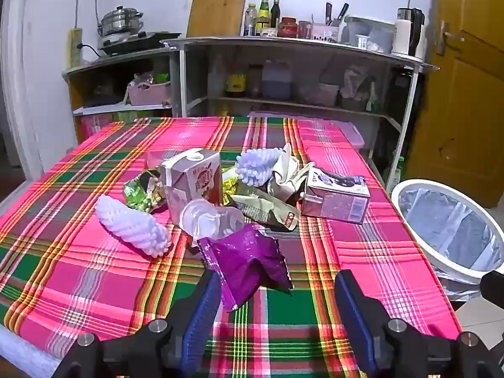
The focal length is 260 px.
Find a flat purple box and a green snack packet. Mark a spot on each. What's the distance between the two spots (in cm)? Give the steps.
Flat purple box: at (335, 198), depth ≈ 27.1 cm
Green snack packet: at (140, 193), depth ≈ 27.3 cm
Gap in the image plane ≈ 22.4 cm
Depth gap = 27.3 - 27.1 = 0.2 cm
Straight-line distance = sqrt(gap in the image plane^2 + depth gap^2) = sqrt(22.4^2 + 0.2^2) = 22.4 cm
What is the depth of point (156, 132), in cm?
48.9
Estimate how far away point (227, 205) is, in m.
0.290
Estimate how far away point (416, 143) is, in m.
1.163
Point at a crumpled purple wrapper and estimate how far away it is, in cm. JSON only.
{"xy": [247, 267], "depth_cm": 18.2}
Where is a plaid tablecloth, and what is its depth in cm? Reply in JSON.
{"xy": [73, 250], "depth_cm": 20.7}
